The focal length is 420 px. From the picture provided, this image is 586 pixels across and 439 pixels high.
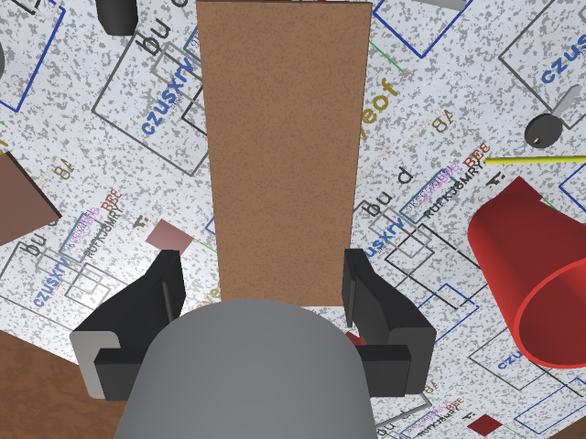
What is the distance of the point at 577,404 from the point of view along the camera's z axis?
391mm

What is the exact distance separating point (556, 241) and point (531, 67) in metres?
0.105

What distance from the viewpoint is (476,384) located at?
0.375m

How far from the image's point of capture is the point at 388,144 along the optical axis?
0.878ft

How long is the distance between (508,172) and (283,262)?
16.0cm

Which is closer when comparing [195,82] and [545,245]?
[545,245]

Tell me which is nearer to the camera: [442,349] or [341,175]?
[341,175]

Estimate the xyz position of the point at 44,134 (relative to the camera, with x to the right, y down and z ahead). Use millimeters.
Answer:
(-154, -52, 261)

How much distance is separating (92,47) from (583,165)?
313mm

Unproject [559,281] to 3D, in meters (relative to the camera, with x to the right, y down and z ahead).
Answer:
(0.173, 0.040, 0.273)

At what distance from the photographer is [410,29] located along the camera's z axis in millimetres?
236

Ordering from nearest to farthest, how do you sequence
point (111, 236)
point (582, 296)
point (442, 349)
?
1. point (582, 296)
2. point (111, 236)
3. point (442, 349)

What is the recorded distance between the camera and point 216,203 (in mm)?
257

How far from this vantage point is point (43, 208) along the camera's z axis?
0.920 ft

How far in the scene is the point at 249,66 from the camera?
0.220 m

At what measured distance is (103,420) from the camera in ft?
5.745

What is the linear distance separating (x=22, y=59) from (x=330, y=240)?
0.684 feet
